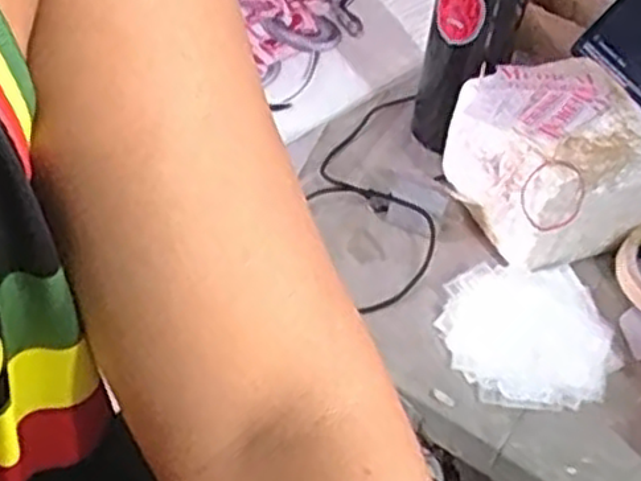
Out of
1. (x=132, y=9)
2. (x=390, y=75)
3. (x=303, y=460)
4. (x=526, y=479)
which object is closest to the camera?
(x=132, y=9)

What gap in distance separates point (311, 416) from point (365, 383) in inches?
0.91

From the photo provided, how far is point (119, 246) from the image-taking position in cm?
25.0

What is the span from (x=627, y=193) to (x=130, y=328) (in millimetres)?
552

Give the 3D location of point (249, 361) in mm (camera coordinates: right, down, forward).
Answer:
(-22, 37, 268)

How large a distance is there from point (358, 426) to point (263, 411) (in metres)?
0.032

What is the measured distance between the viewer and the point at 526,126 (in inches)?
27.41

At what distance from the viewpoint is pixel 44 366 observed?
0.283 metres

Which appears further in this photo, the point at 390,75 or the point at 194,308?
the point at 390,75

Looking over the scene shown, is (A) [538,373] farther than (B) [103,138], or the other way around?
(A) [538,373]

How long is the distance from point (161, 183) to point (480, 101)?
1.738 feet

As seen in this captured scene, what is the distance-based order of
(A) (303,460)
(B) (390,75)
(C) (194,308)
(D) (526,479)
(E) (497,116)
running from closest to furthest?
(C) (194,308)
(A) (303,460)
(D) (526,479)
(E) (497,116)
(B) (390,75)

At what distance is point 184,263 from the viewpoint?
252 millimetres

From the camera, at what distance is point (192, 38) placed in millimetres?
240

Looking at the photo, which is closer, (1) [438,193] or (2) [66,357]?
(2) [66,357]

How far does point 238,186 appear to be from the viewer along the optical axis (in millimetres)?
260

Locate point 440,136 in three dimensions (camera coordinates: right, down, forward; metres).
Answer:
(0.114, -0.099, 0.821)

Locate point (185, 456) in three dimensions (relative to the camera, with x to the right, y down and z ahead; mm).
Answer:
(-44, 69, 284)

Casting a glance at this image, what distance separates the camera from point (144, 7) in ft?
0.740

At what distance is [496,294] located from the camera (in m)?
0.718

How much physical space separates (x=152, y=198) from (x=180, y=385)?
0.199 feet

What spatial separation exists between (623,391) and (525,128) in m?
0.216

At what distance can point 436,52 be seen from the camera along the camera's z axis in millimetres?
821
